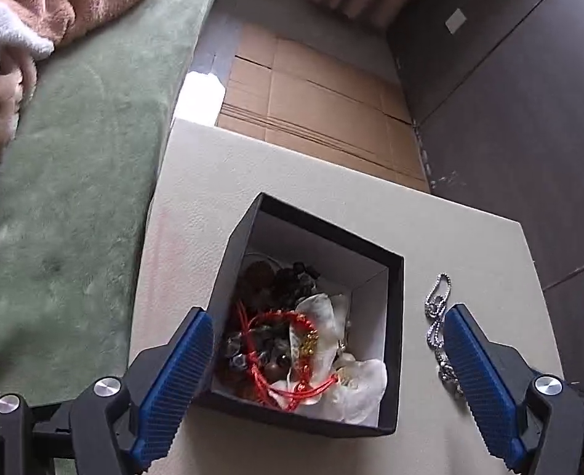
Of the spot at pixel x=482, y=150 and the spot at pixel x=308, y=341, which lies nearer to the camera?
The spot at pixel x=308, y=341

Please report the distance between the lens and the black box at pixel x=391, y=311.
227 millimetres

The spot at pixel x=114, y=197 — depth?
235 millimetres

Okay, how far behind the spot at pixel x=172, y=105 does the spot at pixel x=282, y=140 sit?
675 millimetres

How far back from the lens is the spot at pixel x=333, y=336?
211 millimetres

